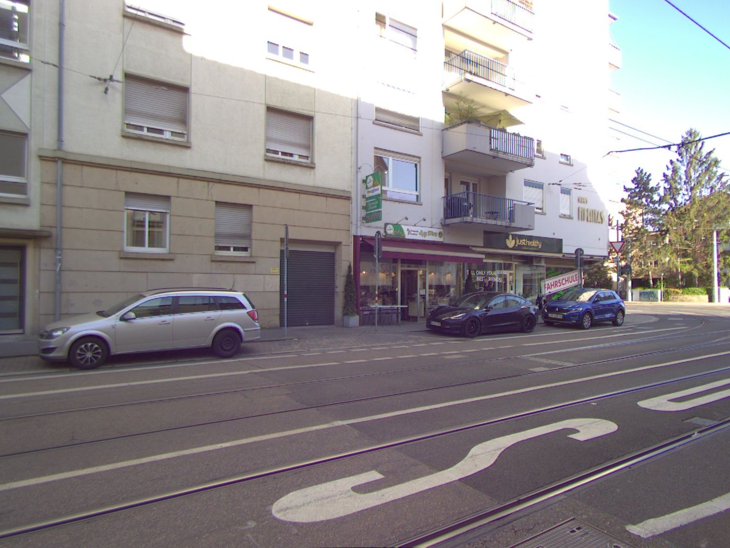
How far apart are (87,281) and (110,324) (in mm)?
3973

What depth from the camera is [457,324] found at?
1450cm

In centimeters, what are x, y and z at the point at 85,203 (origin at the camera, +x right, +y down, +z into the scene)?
(-750, -182, 1215)

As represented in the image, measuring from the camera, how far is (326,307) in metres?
16.5

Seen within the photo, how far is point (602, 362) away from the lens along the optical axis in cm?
855

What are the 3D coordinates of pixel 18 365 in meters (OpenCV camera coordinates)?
(-6.61, 1.68, 8.63)

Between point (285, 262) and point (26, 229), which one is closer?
point (26, 229)

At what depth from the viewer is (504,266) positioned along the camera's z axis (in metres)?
23.0

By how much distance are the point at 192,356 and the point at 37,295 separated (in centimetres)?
500

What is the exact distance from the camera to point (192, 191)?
13659mm

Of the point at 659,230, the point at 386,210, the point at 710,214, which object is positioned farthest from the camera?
the point at 659,230

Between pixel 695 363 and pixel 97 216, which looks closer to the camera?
pixel 695 363

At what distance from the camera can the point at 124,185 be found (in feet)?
41.5

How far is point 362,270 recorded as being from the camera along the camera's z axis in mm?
17953

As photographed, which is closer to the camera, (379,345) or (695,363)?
(695,363)

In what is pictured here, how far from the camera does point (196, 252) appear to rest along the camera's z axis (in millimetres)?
13704

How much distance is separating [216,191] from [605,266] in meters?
60.5

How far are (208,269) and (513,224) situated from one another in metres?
13.1

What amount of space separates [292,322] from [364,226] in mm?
4403

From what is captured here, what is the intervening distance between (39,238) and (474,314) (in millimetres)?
12564

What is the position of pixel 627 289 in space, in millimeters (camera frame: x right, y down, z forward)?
(33904, 1980, 57699)

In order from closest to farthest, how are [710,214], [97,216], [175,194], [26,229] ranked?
[26,229], [97,216], [175,194], [710,214]

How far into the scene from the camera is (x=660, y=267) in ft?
212
